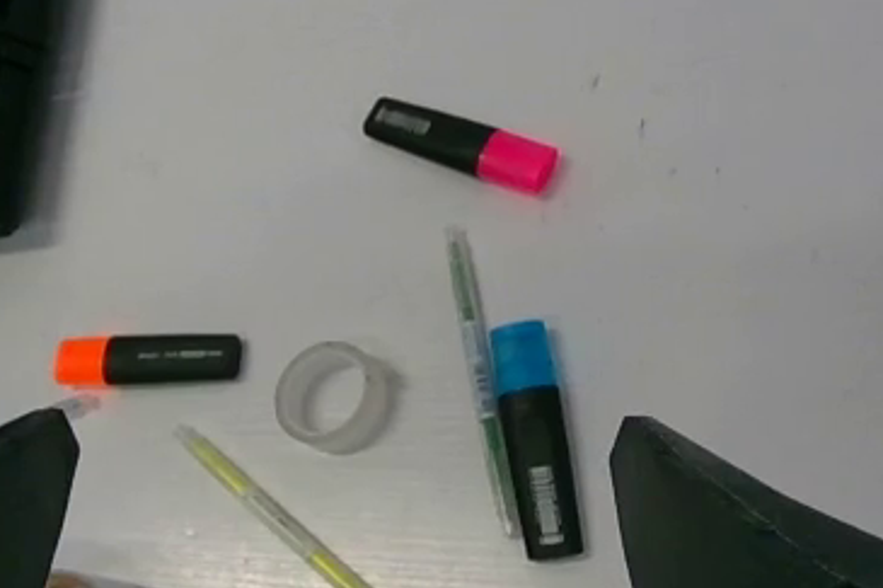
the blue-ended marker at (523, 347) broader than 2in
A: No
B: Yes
A
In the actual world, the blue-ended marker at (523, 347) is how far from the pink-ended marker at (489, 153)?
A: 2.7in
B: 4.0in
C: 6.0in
B
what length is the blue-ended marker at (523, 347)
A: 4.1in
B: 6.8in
A
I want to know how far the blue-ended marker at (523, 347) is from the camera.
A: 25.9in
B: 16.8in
B
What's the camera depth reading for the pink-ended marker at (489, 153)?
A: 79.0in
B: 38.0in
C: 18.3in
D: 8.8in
C
